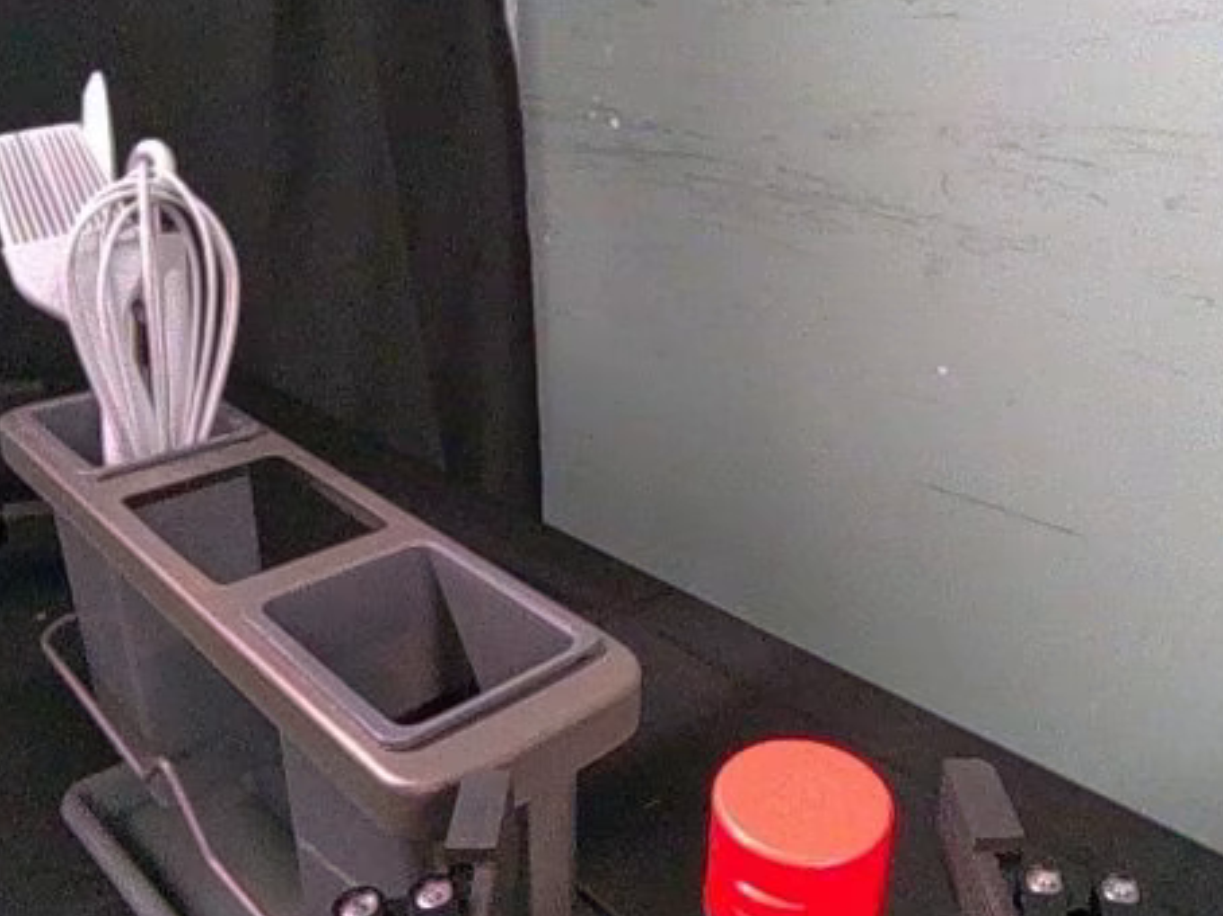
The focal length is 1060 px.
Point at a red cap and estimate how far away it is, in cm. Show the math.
Position in the image: (804, 817)
Endpoints: (710, 848), (890, 863)
Apparent size = √((890 − 710)² + (863 − 848)²) = 181 px
Real size ≈ 2.8 cm
Depth = focal length × real size ÷ apparent size = 1060 × 2.8 ÷ 181 = 16.4 cm
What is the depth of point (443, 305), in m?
1.000
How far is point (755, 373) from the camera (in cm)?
87.0
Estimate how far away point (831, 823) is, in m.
0.166
